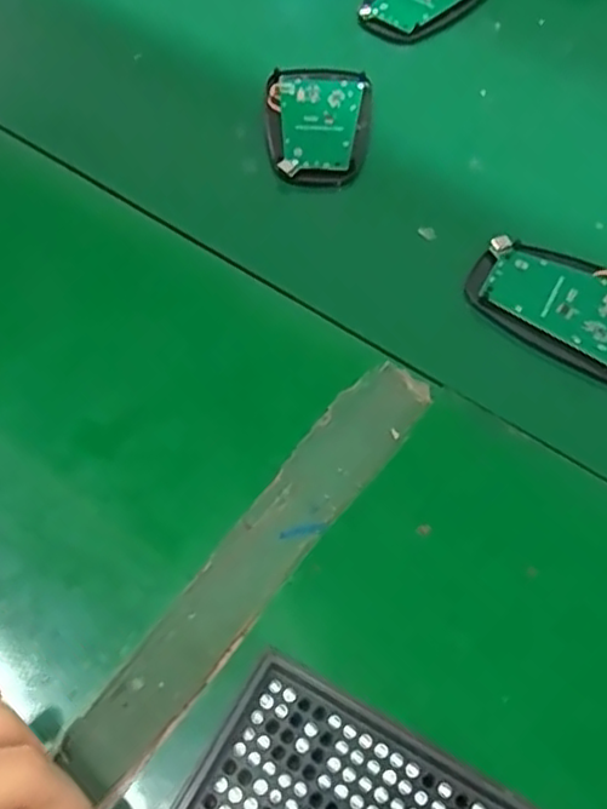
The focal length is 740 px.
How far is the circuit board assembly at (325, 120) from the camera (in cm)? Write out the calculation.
Edges: (318, 69), (318, 186)
Real span ≈ 7.0 cm
Span in the image = 186 - 69 = 117 px
Distance from the camera = focal length * real span / span in the image = 740 * 7.0 / 117 = 44.3 cm
